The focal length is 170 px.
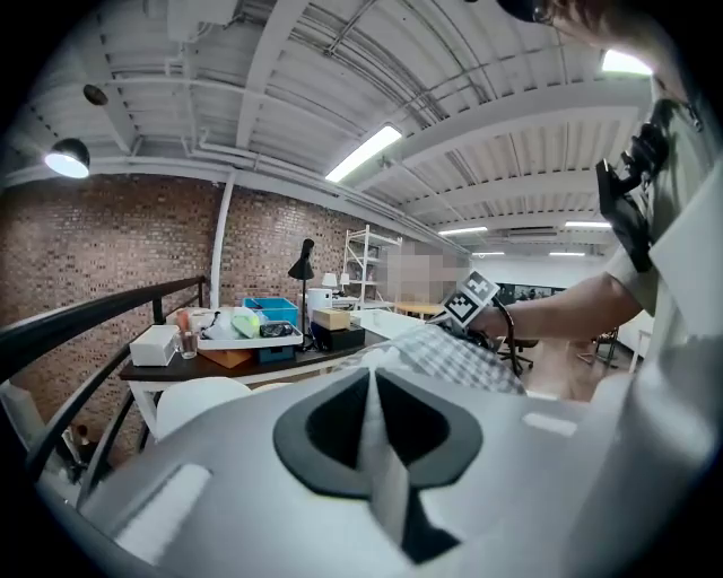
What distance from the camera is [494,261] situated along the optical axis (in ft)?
16.982

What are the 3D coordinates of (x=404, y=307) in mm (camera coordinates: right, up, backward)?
(525, -300, -2301)

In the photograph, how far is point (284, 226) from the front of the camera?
256.5cm

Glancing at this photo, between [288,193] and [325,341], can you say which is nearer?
[325,341]

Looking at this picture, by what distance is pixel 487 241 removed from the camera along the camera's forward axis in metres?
4.836

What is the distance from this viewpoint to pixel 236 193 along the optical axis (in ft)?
6.663

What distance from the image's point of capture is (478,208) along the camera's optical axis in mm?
3523

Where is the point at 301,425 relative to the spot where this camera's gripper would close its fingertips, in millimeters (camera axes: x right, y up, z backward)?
(-36, -7, 51)

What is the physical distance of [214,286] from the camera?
187.0 cm

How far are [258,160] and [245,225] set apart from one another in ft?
3.104

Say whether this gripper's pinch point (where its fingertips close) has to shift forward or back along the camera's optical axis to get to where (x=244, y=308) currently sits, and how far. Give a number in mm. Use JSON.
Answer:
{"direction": "forward", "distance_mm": 475}

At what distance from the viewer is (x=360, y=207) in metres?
3.454

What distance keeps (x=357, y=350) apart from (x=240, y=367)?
51.0cm

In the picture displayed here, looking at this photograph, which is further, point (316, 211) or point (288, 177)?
point (316, 211)

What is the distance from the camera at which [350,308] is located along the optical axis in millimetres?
2738

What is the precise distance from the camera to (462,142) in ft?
4.554

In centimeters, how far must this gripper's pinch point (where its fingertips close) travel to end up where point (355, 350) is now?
73.0

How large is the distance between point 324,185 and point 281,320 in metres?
2.488

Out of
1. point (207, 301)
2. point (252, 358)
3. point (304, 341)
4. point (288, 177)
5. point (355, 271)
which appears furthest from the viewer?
point (355, 271)

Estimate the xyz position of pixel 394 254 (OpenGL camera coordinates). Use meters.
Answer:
(0.646, 0.719, -3.857)

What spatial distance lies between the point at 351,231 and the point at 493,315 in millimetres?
3397

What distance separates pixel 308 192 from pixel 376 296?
2.578m

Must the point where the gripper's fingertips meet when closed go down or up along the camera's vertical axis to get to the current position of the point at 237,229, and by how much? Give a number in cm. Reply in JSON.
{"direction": "up", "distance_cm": 88.5}

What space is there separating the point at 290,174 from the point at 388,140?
159.6cm

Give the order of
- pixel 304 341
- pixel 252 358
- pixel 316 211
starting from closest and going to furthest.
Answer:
pixel 252 358 → pixel 304 341 → pixel 316 211

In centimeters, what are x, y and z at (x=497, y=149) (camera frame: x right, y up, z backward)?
(183.3, 191.3, -165.3)
